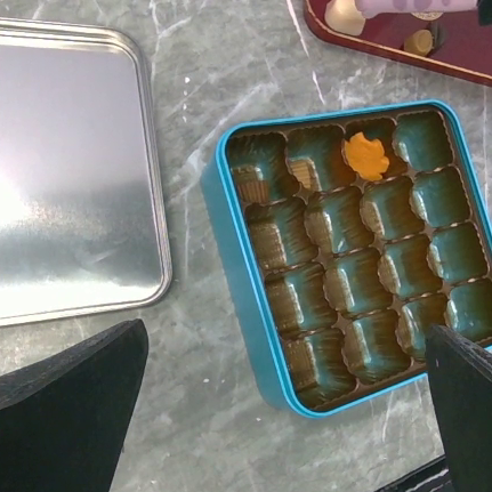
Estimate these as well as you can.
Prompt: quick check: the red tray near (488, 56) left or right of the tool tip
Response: right

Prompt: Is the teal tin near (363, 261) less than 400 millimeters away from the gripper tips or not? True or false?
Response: true

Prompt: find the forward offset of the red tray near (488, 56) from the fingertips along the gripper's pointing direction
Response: approximately 372 millimeters

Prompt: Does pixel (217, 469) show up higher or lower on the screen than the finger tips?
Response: lower

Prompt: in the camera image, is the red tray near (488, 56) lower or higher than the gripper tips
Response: higher

